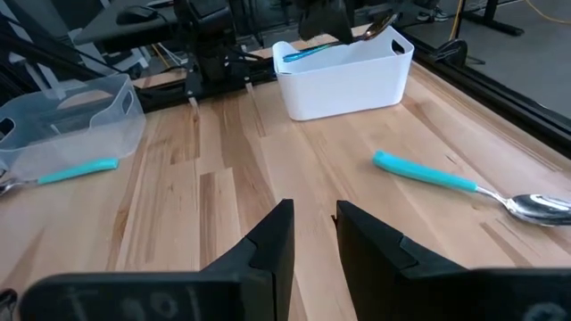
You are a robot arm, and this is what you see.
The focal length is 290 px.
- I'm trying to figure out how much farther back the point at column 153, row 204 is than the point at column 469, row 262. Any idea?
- approximately 11.0 centimetres
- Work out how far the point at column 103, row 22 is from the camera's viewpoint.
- approximately 86.8 centimetres
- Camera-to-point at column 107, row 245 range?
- approximately 31.6 centimetres
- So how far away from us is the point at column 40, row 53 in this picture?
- approximately 44.2 centimetres
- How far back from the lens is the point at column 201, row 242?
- approximately 30.2 centimetres
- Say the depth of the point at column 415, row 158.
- approximately 34.8 centimetres
